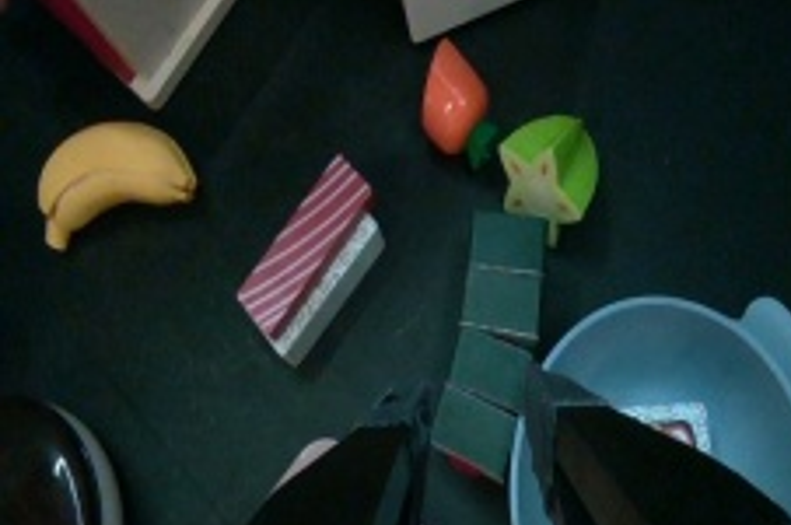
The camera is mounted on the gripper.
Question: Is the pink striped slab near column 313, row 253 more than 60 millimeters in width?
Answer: no

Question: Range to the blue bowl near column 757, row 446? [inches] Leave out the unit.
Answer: 9.4

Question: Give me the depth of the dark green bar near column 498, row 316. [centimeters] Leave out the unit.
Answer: 25.7

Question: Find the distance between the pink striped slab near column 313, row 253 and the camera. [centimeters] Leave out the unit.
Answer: 28.2

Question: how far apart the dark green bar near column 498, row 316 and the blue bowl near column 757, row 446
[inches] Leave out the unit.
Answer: 4.8

